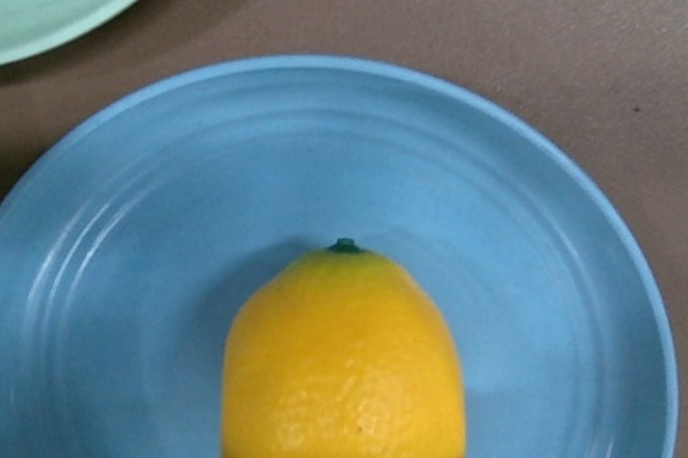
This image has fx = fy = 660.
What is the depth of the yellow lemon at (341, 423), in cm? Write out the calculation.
Real size ~ 5.5 cm
Edges: (222, 423), (465, 423)
Size in the image = 465 - 222 = 243 px
Depth = focal length * real size / size in the image = 660 * 5.5 / 243 = 14.9 cm
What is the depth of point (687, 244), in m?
0.189
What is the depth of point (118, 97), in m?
0.181
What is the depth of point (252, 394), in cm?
14.4
